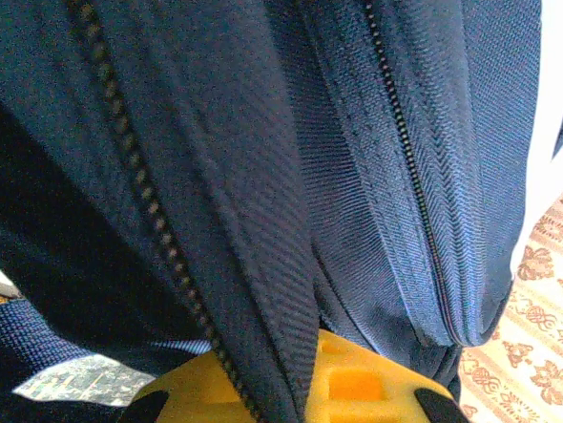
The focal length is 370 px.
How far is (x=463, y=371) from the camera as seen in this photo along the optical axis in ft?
2.16

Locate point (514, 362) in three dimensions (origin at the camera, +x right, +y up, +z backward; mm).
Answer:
(395, -255, -620)

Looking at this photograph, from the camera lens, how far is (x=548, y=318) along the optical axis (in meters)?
0.61

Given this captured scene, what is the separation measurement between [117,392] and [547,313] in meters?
0.68

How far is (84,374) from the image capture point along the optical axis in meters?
0.21

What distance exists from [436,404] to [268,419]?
2.7 cm

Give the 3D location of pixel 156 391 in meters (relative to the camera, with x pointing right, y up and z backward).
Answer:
(-0.021, -0.031, -0.063)

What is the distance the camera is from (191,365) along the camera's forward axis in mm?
72

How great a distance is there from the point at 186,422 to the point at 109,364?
0.20 meters

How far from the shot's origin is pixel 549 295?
24.57 inches

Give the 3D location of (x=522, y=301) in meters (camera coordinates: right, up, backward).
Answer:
(0.423, -0.158, -0.643)

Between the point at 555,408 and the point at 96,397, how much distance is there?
67.0 cm

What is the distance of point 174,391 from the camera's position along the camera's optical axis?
63 millimetres

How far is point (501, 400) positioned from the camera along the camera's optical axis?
61.3 cm

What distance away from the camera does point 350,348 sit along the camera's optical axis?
3.05 inches

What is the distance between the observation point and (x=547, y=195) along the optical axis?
22.24 inches
